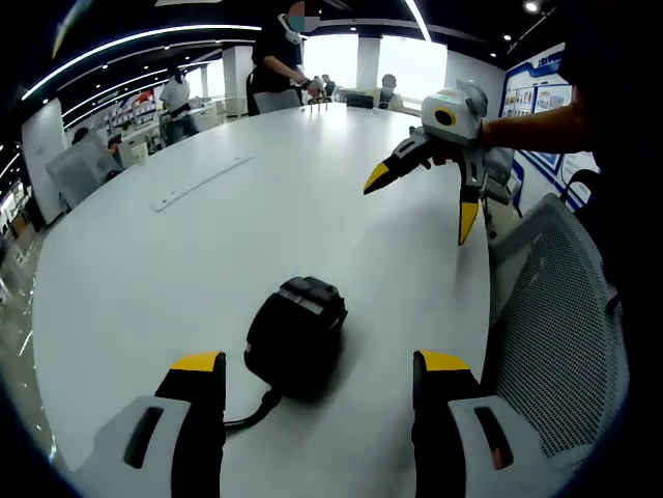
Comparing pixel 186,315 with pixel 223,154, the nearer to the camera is pixel 186,315.
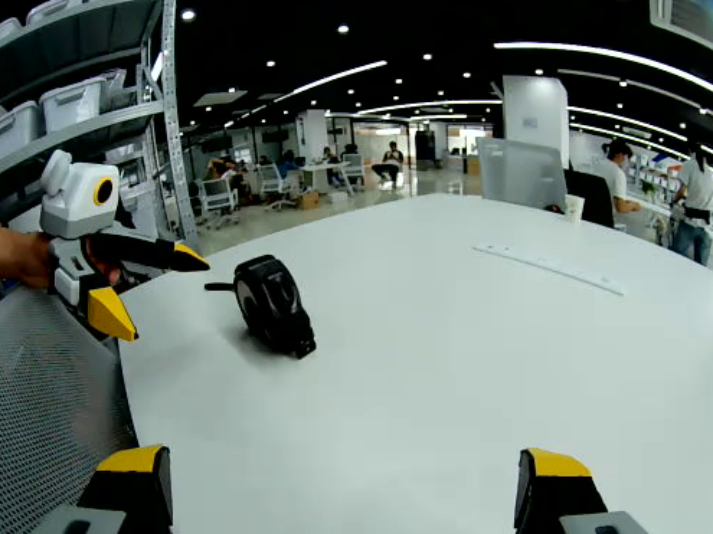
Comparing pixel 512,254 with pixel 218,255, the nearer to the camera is pixel 512,254.
